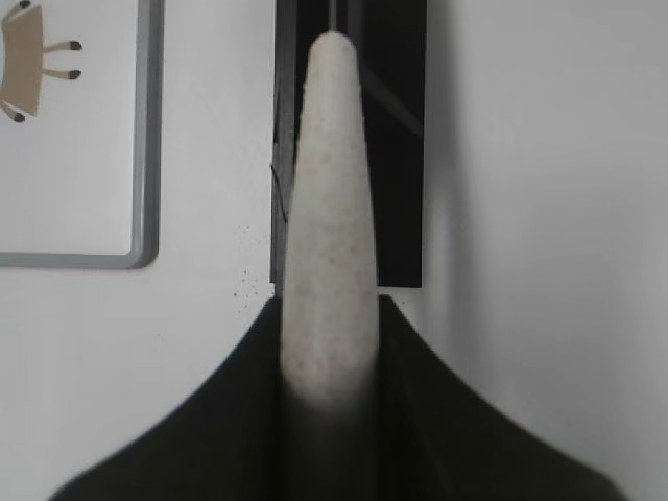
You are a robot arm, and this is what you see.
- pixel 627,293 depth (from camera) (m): 0.254
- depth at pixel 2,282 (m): 0.288
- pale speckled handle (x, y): 329,209
